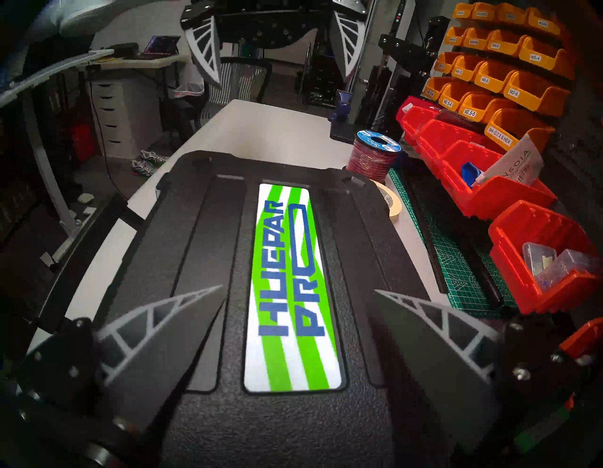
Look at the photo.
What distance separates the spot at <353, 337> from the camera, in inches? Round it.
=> Approximately 4 inches.
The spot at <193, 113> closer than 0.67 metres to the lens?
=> No.
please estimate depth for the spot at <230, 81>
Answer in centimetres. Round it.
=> I'd say 133 centimetres.
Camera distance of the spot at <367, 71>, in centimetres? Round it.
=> 170 centimetres.
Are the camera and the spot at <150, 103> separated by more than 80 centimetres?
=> Yes.
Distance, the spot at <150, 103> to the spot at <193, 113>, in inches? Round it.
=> 37 inches
